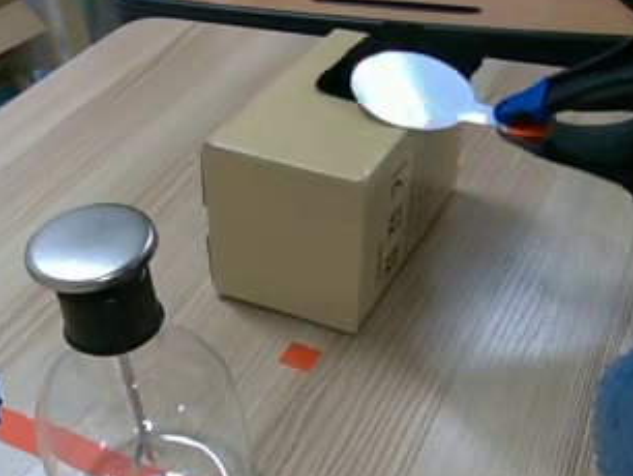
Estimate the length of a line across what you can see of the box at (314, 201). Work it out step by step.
Actual size ≈ 14.0 cm
Opposite edges: (224, 294), (388, 126)
Size in pixels = √((388 − 224)² + (294 − 126)²) = 235 px
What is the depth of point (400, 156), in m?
0.444
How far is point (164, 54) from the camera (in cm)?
79.8
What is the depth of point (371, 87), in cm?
45.3
